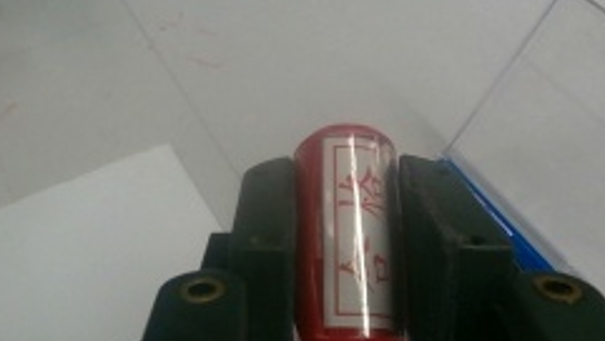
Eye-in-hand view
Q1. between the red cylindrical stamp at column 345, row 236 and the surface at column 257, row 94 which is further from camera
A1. The surface at column 257, row 94

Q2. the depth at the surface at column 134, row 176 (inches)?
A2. 9.7in

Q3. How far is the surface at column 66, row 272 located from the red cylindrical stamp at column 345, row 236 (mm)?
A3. 165mm

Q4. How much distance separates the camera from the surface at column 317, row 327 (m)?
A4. 0.085m

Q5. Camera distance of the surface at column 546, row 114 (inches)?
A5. 9.5in

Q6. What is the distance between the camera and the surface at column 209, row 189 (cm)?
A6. 24.4cm

